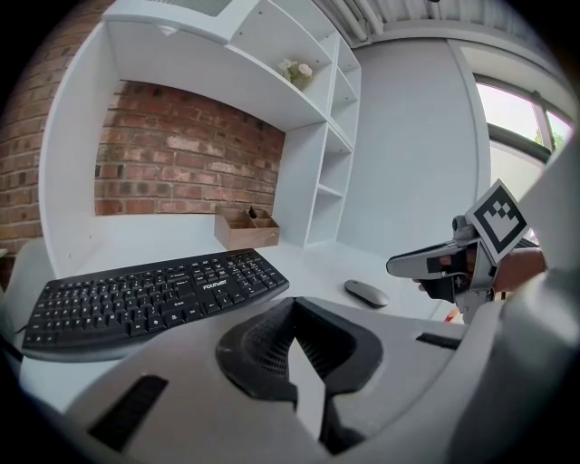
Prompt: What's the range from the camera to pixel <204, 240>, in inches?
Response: ~17.2 inches.

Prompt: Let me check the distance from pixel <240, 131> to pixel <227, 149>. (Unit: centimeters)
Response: ~10.4 centimeters.

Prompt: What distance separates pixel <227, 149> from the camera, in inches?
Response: ~19.6 inches.

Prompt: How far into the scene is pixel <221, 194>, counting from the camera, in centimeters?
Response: ~54.3 centimeters.

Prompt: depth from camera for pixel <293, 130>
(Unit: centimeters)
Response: ~54.7 centimeters.

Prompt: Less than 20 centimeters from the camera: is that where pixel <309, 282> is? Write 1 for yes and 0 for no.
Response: 0

